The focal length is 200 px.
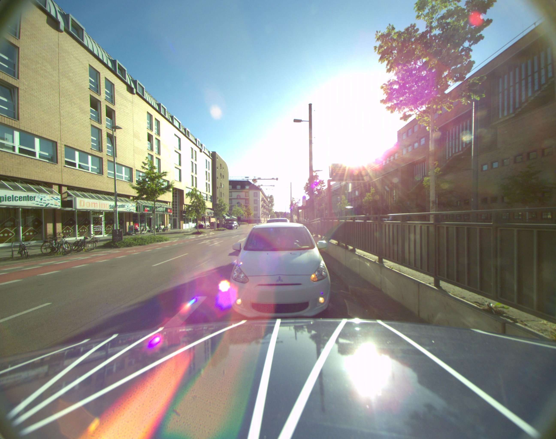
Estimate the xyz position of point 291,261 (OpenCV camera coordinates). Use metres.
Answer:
(0.21, 0.69, 3.38)

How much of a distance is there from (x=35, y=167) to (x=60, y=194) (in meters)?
2.46

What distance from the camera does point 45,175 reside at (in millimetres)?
14511

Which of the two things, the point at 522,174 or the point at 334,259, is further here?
the point at 522,174

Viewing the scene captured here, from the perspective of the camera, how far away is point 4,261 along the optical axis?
951 cm

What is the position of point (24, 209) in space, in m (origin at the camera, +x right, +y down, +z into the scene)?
(-17.94, -0.89, 13.78)

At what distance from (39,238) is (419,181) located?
5382cm

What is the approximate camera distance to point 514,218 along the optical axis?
74.2 ft

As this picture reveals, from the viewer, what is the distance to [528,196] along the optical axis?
19054 mm

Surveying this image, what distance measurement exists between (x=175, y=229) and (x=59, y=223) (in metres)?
17.8

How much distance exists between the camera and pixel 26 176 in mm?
13417

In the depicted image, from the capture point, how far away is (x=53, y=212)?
15623 mm

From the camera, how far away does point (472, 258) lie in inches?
78.9

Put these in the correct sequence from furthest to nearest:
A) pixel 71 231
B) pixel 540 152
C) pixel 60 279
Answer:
pixel 540 152 → pixel 71 231 → pixel 60 279

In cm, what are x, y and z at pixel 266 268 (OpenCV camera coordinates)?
(-21, 76, 315)

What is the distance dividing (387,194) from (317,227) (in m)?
49.7

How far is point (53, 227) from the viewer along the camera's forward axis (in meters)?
15.7

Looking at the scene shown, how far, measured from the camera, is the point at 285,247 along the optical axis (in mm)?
4648

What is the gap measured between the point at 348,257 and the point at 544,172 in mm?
29648

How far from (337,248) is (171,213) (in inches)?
1191

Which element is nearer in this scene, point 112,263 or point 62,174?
point 112,263

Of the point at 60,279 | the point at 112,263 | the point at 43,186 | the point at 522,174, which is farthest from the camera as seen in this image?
the point at 522,174
